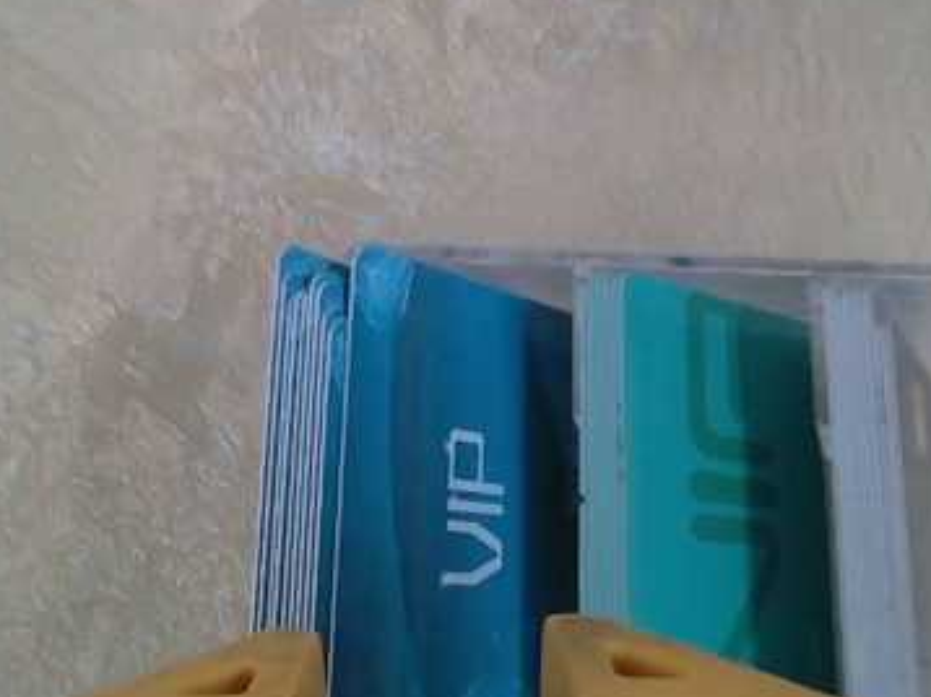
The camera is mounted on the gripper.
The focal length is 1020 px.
To help a person at the camera spot the shiny blue card located at 453,508, should I tell them it's left or right of the teal card located at 700,485?
A) right B) left
=> B) left
Would it be wrong to say the teal card located at 700,485 is in the right half of the picture?
A) yes B) no
=> B) no
